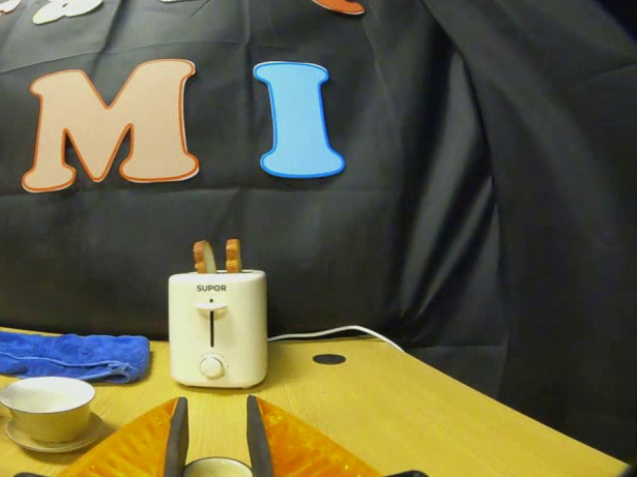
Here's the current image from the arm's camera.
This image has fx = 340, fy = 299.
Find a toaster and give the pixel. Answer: (218,329)
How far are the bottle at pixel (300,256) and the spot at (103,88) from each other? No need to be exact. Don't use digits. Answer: Not found.
